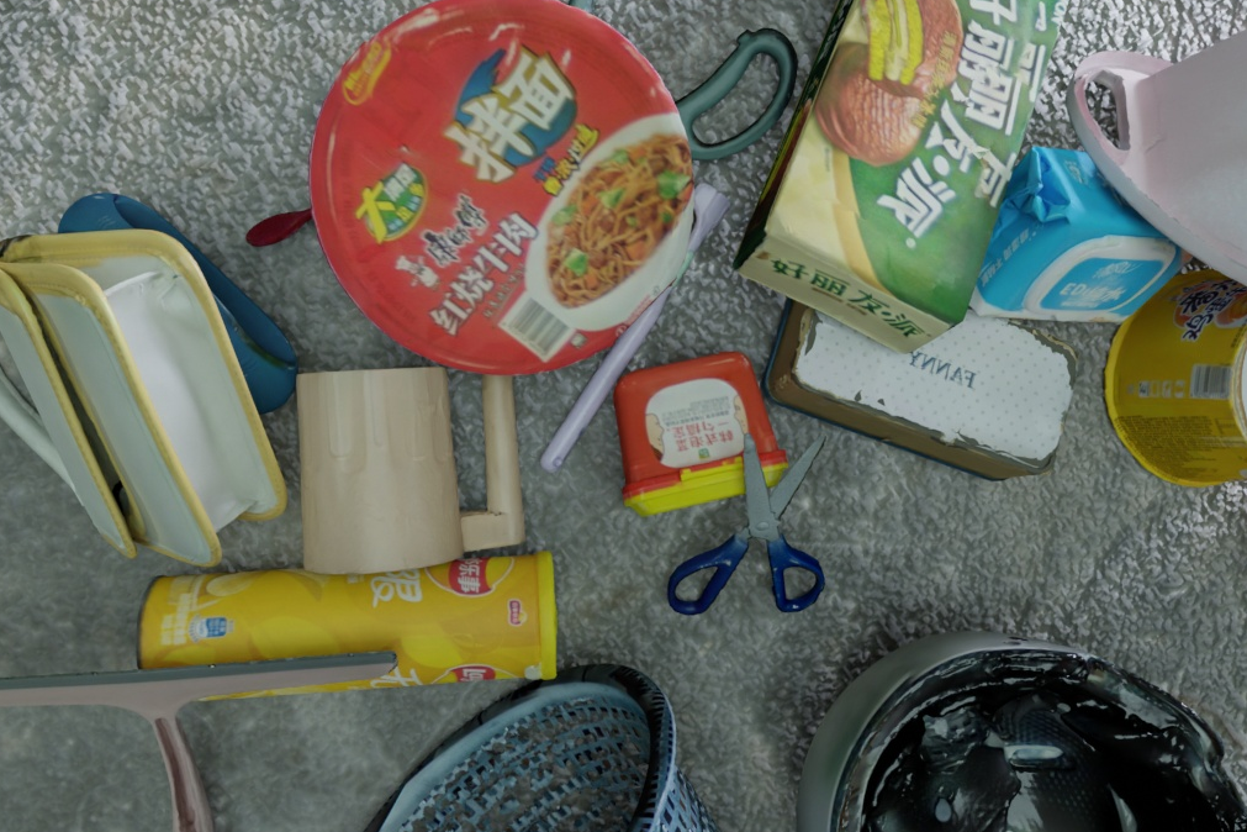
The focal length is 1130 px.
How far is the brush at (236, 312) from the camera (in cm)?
58.9
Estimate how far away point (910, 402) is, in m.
0.629
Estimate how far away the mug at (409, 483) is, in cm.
61.9
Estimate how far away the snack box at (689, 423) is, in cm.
63.6
